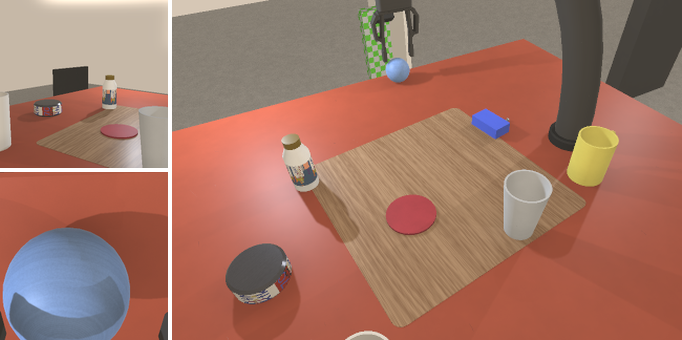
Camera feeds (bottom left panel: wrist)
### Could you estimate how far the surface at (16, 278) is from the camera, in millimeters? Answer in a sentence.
Measured from the camera, the surface at (16, 278) is 114 millimeters away.

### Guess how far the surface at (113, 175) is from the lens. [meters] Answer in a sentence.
Seen from the camera, the surface at (113, 175) lies at a depth of 0.129 meters.

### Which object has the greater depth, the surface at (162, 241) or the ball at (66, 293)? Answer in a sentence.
Comparing the surface at (162, 241) with the ball at (66, 293), the object at greater depth is the surface at (162, 241).

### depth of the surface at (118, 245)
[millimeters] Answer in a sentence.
The distance from the camera to the surface at (118, 245) is 159 millimeters.

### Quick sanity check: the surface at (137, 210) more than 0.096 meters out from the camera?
yes

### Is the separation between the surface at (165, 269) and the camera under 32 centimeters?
yes

